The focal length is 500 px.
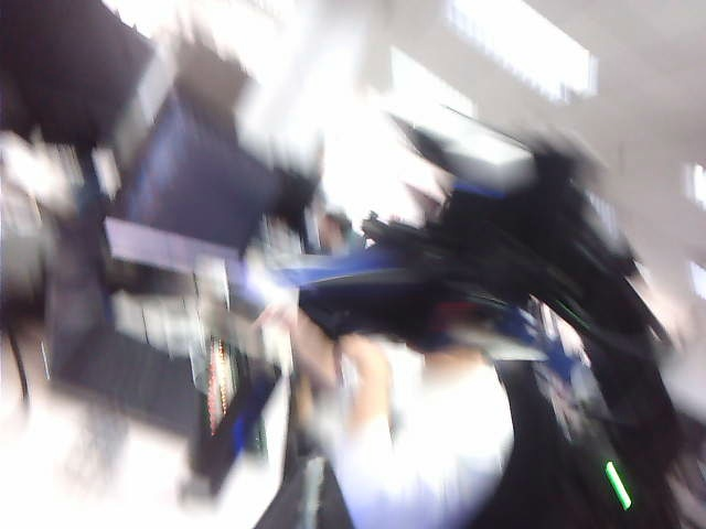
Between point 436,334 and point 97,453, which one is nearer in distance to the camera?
point 436,334

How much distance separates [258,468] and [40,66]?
96.3 cm

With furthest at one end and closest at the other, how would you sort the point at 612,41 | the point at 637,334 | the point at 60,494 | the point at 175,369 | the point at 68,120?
the point at 612,41, the point at 68,120, the point at 175,369, the point at 60,494, the point at 637,334

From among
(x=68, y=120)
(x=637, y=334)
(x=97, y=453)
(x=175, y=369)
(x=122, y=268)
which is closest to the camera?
(x=637, y=334)

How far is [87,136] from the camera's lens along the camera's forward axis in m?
1.276

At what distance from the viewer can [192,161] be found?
1.228 m

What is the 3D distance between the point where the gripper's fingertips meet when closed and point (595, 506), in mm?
508

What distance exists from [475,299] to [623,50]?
304.8 cm

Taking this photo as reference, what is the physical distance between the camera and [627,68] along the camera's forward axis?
288.3 cm

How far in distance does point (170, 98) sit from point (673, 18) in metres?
2.439

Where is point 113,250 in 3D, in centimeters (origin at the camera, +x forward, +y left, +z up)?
(113.9, 56.4, 3.4)

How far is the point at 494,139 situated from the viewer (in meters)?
0.287

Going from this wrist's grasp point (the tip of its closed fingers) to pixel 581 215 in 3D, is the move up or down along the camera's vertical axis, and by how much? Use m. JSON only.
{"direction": "up", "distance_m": 0.071}

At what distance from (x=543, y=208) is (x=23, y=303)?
971mm

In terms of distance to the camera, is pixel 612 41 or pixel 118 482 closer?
pixel 118 482

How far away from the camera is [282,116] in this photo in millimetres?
3731

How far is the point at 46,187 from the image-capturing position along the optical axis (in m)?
1.134

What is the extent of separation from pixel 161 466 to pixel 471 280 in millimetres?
663

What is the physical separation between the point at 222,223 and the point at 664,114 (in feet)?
9.577

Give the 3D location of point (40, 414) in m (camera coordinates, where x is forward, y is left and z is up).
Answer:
(0.723, 0.463, -0.215)

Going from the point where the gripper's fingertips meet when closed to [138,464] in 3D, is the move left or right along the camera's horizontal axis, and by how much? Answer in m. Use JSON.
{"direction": "left", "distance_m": 0.320}

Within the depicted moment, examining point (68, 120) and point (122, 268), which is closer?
point (68, 120)

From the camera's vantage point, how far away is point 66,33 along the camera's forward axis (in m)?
1.122

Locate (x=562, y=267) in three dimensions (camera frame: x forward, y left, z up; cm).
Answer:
(34.1, -13.6, -0.1)

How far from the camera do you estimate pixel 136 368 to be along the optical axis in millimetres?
961

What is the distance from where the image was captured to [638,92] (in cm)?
302.8

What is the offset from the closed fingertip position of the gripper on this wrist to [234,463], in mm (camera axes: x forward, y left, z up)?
(698, 193, -274)
